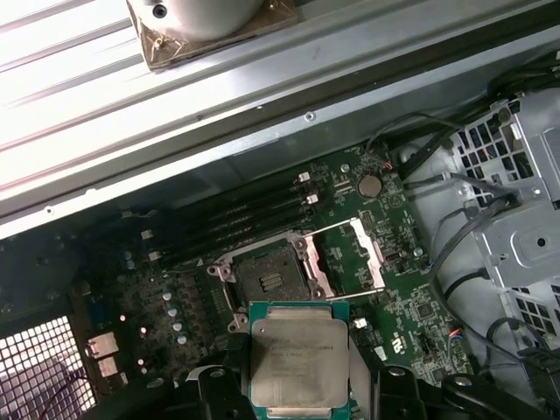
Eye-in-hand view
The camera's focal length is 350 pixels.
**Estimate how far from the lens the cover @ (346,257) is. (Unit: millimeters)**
316 mm from the camera.

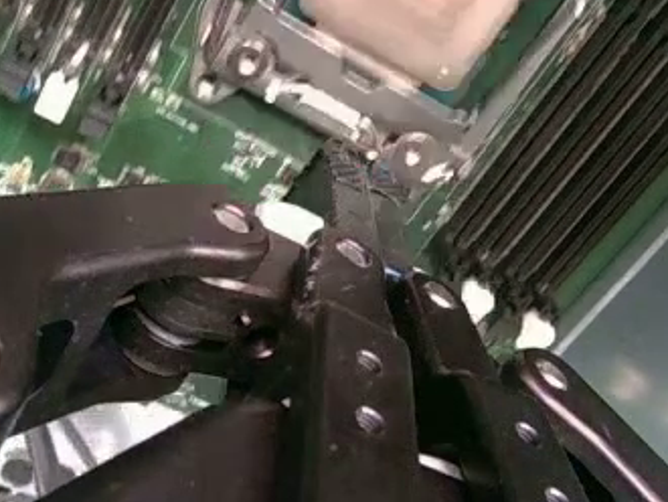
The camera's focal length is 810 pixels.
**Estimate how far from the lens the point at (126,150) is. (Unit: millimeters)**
200 mm from the camera.

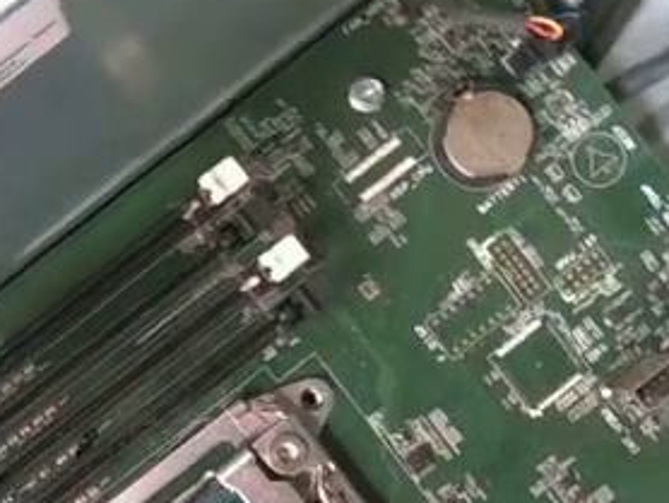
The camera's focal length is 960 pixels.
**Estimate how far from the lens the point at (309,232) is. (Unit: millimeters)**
220 mm from the camera.

